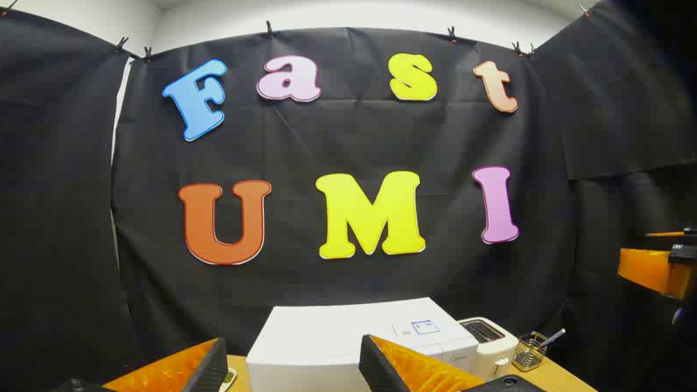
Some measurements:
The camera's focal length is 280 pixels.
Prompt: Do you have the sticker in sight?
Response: Yep.

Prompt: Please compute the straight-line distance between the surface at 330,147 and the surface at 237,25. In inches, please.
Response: 31 inches.

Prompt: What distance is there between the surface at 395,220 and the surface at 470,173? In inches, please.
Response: 13 inches.

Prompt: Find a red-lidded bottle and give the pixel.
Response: Can't see any red-lidded bottle.

